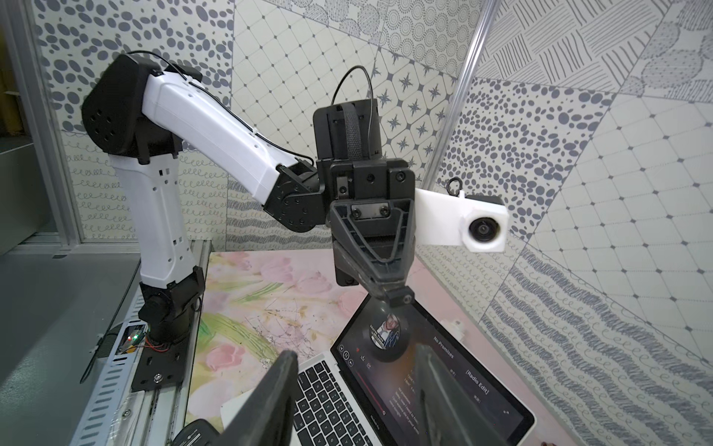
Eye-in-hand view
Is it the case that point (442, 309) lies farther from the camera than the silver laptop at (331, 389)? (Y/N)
Y.
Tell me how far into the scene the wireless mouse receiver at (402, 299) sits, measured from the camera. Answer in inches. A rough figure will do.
5 in.
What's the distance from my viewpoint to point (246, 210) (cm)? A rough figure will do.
75 cm.
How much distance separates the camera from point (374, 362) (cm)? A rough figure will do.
47 cm.
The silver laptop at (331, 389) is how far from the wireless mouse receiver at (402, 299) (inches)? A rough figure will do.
17 in.
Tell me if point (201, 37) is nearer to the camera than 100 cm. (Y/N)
Y.
